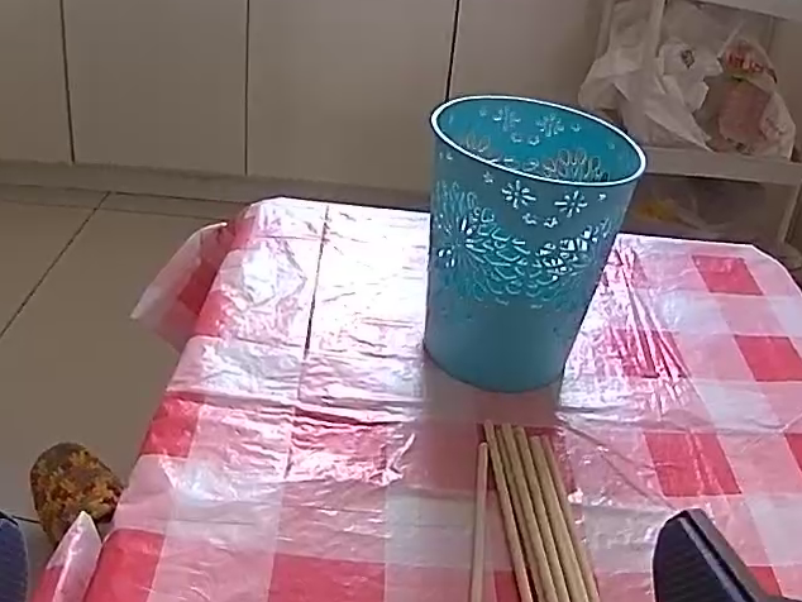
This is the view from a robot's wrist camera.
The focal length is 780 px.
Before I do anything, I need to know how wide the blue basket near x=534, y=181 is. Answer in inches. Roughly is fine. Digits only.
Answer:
4
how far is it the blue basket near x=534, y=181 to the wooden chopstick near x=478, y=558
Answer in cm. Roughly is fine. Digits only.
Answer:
20
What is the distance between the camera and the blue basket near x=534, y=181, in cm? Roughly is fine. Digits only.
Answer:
41
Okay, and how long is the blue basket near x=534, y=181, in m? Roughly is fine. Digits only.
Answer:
0.20
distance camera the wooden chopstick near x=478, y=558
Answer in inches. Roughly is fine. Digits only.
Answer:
15
